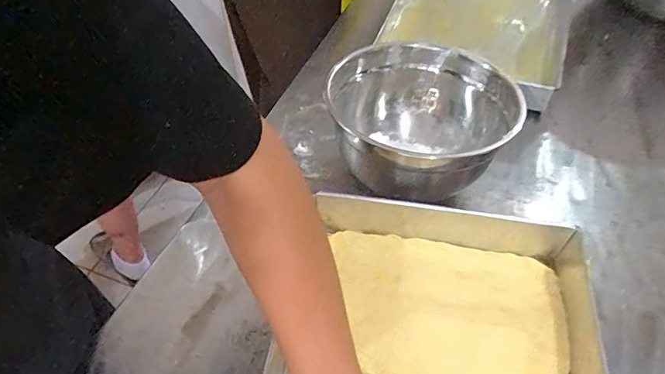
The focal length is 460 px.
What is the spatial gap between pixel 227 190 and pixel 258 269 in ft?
0.181

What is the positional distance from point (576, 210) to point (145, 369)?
1.675 ft

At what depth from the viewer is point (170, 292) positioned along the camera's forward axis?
1.545 ft

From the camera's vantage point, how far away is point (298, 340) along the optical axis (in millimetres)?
299

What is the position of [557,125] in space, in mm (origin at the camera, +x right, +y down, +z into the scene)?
(328, -89, 666)

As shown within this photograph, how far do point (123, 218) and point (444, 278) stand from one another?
3.458ft

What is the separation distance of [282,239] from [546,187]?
0.430m

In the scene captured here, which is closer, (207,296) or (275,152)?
(275,152)

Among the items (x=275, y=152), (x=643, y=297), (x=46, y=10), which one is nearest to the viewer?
(x=275, y=152)

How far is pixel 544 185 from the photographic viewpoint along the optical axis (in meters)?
0.579

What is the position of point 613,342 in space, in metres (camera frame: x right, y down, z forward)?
(0.270, 0.150, 0.425)

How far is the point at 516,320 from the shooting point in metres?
0.424

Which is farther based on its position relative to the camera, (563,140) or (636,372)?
(563,140)

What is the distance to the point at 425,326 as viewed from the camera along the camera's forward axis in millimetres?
418

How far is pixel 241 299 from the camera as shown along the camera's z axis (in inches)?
18.12

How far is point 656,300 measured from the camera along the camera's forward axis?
1.510ft

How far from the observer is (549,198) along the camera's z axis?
1.852 ft

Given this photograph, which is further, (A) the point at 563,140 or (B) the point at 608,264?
(A) the point at 563,140

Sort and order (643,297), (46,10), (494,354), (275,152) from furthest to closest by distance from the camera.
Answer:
(46,10) → (643,297) → (494,354) → (275,152)

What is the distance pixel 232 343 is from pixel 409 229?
21.2cm

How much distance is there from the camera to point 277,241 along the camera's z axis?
10.92 inches

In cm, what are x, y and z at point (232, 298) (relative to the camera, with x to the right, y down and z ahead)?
(-10.2, 11.5, 46.2)

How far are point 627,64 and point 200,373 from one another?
789mm
